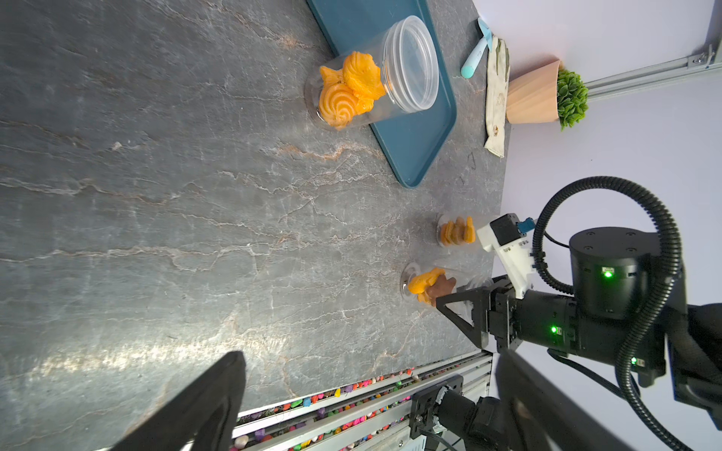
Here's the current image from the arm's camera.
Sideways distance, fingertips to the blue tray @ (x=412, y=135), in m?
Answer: 0.076 m to the right
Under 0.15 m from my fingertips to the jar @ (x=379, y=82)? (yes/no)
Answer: no
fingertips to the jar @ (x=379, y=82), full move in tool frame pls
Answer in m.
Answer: 0.013 m to the right, then 0.090 m up, then 0.180 m forward
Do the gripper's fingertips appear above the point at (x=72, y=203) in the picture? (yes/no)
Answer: no
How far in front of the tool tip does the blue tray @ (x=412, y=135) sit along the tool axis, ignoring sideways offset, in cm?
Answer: 34.7 cm
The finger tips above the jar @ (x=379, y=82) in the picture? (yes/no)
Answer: no
